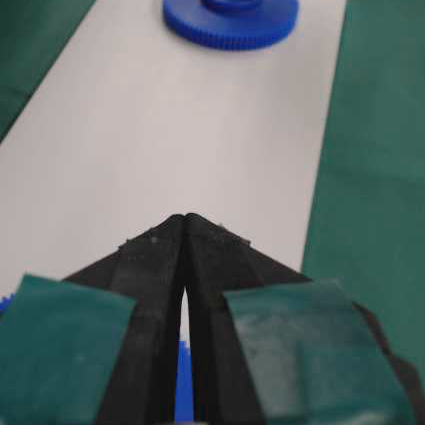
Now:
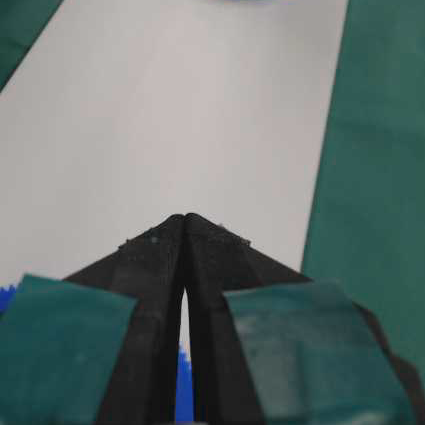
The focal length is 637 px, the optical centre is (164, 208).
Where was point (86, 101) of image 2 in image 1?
[85, 148]
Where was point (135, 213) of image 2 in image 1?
hidden
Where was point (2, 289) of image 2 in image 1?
hidden
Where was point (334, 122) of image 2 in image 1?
[325, 167]
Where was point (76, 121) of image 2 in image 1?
[76, 167]
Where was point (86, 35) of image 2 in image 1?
[85, 83]
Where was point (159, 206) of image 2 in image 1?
hidden
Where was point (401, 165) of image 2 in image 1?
[390, 209]
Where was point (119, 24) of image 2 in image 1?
[117, 72]
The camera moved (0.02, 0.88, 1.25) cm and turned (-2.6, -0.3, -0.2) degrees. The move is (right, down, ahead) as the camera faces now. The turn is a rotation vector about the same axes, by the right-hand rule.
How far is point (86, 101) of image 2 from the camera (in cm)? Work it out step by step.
Match in image 1: (85, 148)
Lens distortion: small
Corrected for the turn = (85, 148) rotated by (2.6, 0.3, 0.2) degrees = (88, 118)
Shift in y = 118 - 101 = 17 px
Pixels from centre = 118 - 208 = -90 px
Depth = (focal length × move down - pixels from centre × move ahead) / shift = (637 × 0.88 - (-90) × 1.25) / 17 = (560.56 - (-112.5)) / 17 = 673.06 / 17 = 39.6 cm
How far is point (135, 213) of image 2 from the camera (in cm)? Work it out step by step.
Match in image 1: hidden, so can't triangulate
Estimated depth ≈ 34.9 cm
